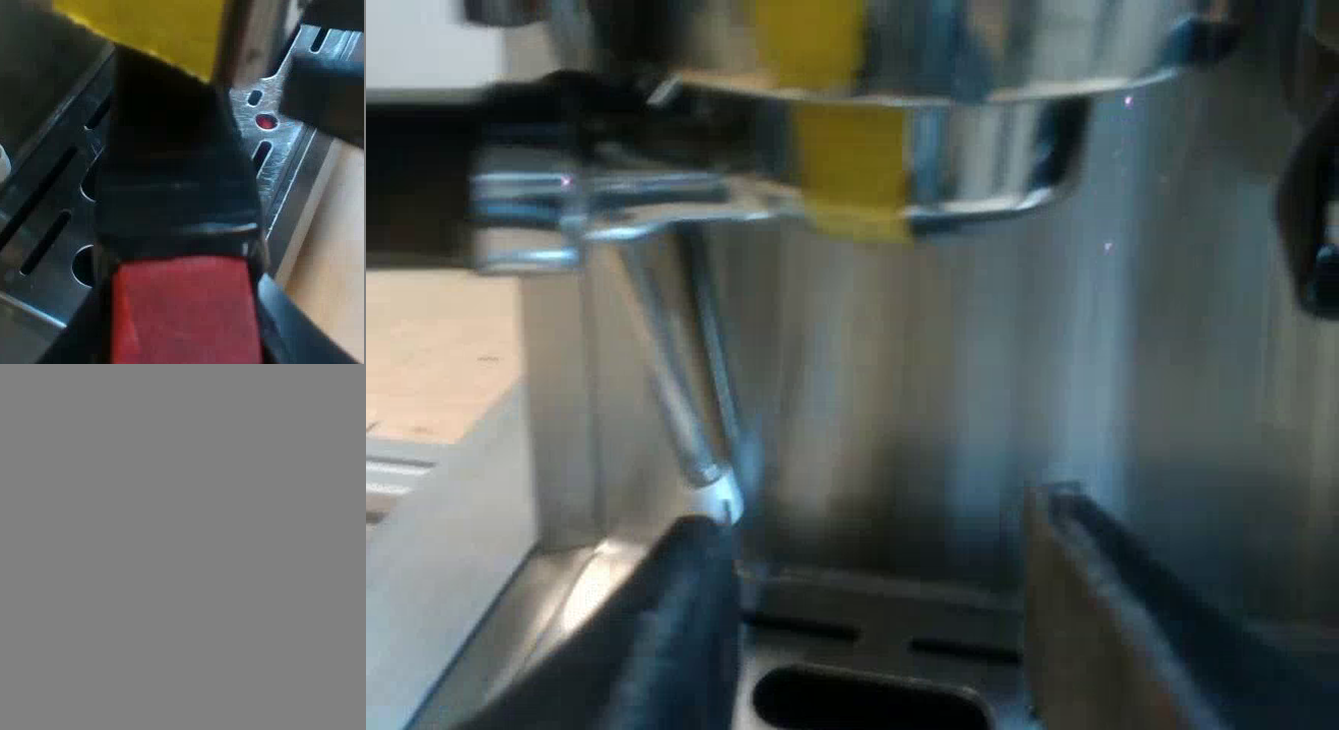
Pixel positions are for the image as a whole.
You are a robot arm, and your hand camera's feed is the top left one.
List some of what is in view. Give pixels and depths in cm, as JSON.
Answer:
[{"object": "drip tray", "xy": [44, 220], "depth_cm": 26.4}, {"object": "handle", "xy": [171, 169], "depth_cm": 9.9}]

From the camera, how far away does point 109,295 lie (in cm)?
10.0

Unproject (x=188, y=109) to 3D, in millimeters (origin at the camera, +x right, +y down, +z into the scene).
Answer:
(1, -12, 105)

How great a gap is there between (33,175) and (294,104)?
0.14 meters

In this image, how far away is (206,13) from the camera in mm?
78

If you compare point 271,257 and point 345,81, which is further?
point 271,257

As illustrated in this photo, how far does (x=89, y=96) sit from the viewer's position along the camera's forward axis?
306mm

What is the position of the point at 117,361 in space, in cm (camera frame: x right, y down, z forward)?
(-0.9, 2.6, 8.8)

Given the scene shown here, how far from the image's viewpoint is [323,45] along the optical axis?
13.81 inches

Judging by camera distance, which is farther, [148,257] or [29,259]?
[29,259]

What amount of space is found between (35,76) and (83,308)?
7.39 inches

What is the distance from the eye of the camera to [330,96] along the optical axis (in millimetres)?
173

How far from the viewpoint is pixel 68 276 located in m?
0.25

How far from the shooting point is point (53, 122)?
0.964ft

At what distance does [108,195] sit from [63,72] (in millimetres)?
206

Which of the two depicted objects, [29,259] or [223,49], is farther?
[29,259]

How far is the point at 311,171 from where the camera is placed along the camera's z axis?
11.87 inches
